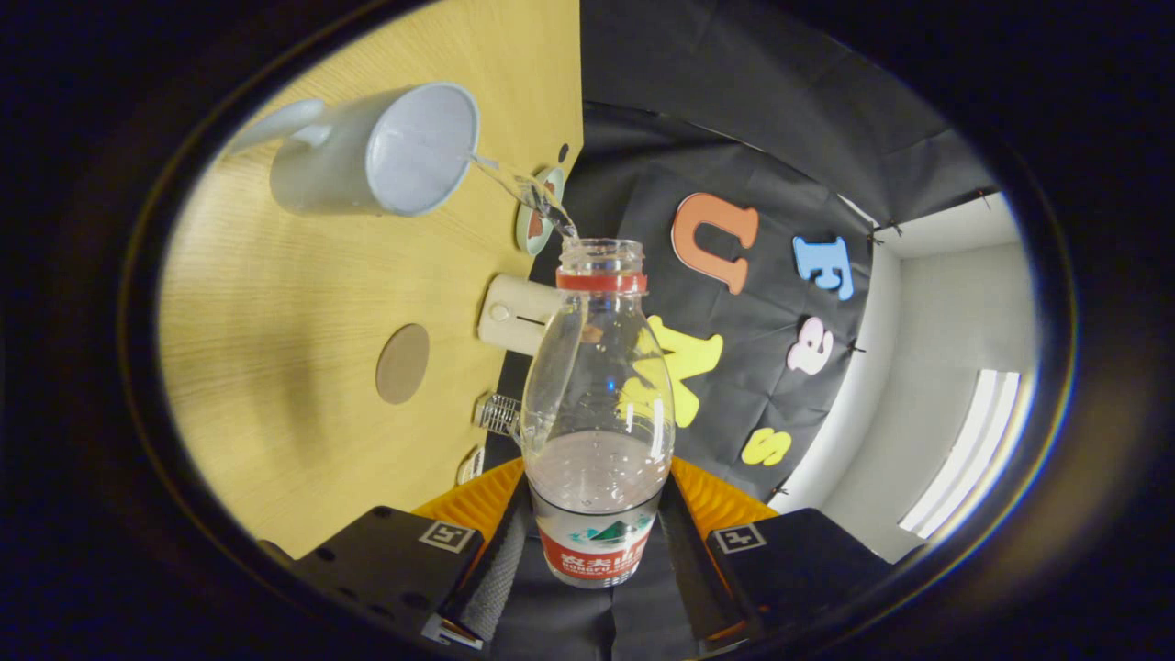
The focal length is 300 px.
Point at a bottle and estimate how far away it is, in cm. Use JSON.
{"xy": [598, 397], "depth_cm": 9.2}
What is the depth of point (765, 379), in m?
0.997
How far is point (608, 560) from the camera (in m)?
0.100
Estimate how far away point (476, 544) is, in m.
0.063
